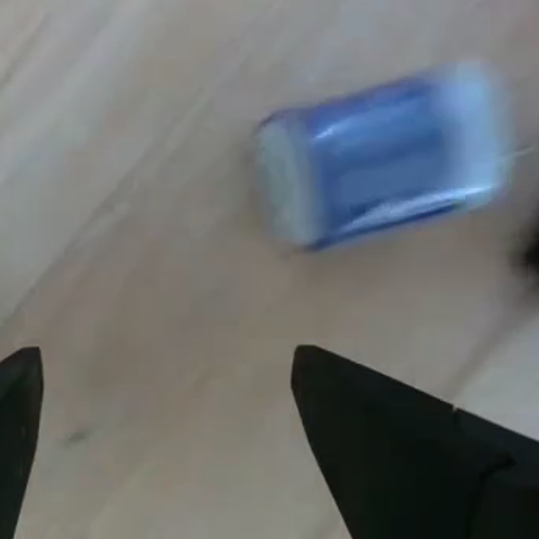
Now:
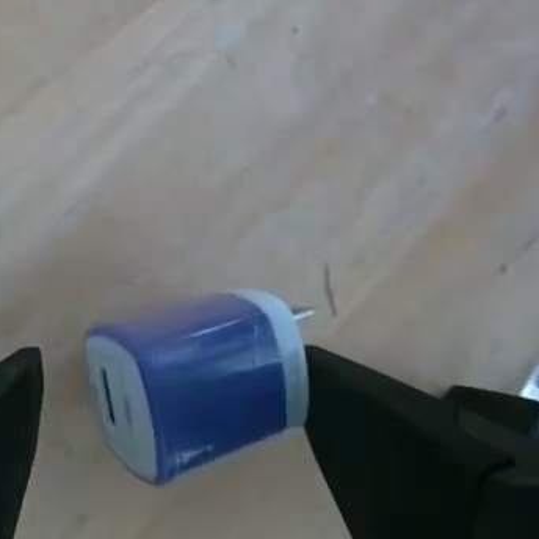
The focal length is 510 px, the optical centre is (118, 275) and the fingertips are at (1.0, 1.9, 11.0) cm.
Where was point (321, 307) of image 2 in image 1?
[462, 61]
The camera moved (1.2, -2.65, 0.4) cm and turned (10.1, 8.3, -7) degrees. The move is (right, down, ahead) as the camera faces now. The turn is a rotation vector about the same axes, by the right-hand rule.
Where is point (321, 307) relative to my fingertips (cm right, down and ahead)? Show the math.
Match in image 1: (462, 61)
Lens distortion: small
With the camera's turn undone = (462, 61) rotated by (-10.1, -8.3, 7) degrees = (366, 206)
Shift in y = 206 − 307 = -101 px
Pixels from centre = 206 − 275 = -69 px
Depth = (focal length × move down − pixels from centre × move ahead) ÷ shift = (510 × (-2.65) − (-69) × 0.4) ÷ (-101) = (-1351.5 − (-27.6)) ÷ (-101) = -1323.9 ÷ (-101) = 13.1 cm
Right of the camera = (x − centre x) × depth ÷ focal length = (321 − 118) × 13.1 ÷ 510 = 5.2 cm
Down from the camera = (y − centre y) × depth ÷ focal length = (307 − 275) × 13.1 ÷ 510 = 0.8 cm
From the fingertips = (right, down, depth) − fingertips = (5.2, 0.8, 13.1) − (1.0, 1.9, 11.0) = (4.2, -1.1, 2.1) cm
Between the fingers? no
